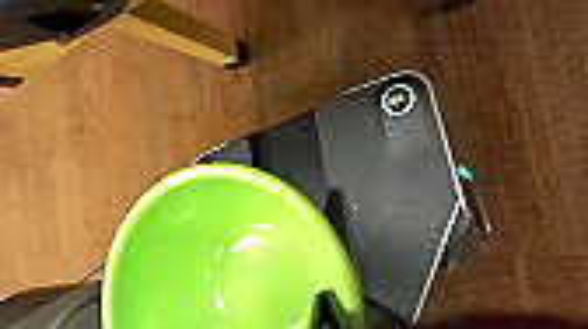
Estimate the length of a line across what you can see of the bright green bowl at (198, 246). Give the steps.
Physical size ≈ 10.6 cm
Edge pixels: (113, 246), (341, 246)
Size in pixels = 341 - 113 = 228 px
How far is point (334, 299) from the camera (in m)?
0.132
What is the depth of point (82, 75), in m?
1.847
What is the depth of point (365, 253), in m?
0.579
